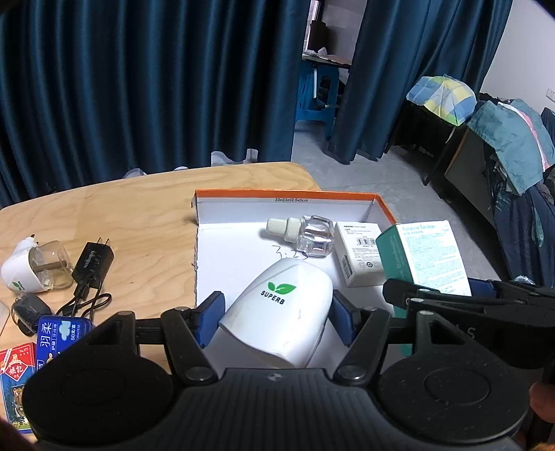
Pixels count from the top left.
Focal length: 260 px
Prompt: Say whether pixel (202,121) is located less than 23 inches from the camera that shot this. (yes/no)
Response: no

Prompt: How far from the camera would you say the wooden table at (139,215) is (inches)? Roughly is fine. Write 'null' for anything that's not in the picture.
Response: about 12 inches

Prompt: Which is nearer to the camera, would you say: pixel (160,67) or the small white carton at (361,257)? Write 'null' for anything that's not in the picture.
Response: the small white carton at (361,257)

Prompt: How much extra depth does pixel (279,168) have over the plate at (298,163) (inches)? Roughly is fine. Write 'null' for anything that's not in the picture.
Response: null

